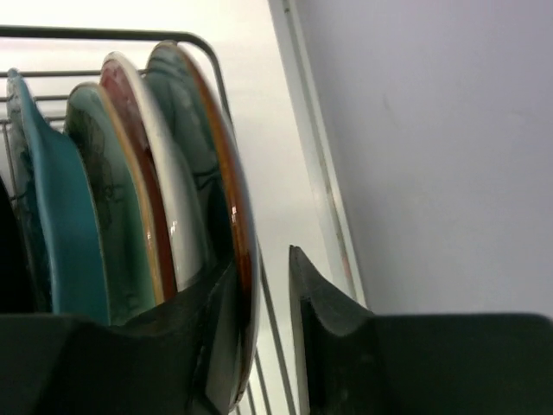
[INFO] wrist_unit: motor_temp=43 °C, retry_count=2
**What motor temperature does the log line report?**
The log line reports a motor temperature of 43 °C.

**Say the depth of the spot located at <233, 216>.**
Roughly 12.4 centimetres

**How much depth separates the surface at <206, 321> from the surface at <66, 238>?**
Roughly 5.5 centimetres

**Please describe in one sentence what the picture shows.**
The picture shows several glossy dishes standing upright in a wire rack, with the two dark fingers of a gripper positioned around the edge of the rightmost dish.

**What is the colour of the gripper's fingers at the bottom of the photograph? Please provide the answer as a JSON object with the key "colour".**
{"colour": "black"}

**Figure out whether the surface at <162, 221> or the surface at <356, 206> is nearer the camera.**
The surface at <162, 221>

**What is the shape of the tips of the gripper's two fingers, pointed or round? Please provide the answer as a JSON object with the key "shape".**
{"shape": "pointed"}

